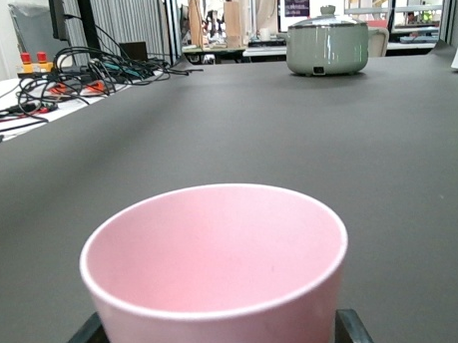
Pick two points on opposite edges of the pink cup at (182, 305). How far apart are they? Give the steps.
Physical size ≈ 6.1 cm
Edges: (95, 305), (334, 305)
Apparent size = 334 − 95 = 239 px
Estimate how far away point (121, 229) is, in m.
0.12
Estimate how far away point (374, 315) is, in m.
0.19
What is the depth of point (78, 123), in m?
0.68
